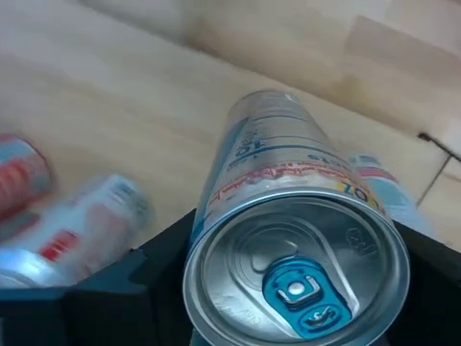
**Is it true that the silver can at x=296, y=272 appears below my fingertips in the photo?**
Yes.

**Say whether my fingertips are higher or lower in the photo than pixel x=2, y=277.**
Higher.

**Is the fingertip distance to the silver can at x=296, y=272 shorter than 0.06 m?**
Yes.

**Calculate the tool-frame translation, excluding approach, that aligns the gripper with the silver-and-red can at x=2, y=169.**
0.203 m left and 0.023 m down.

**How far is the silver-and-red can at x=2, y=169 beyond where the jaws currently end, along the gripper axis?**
0.122 m.

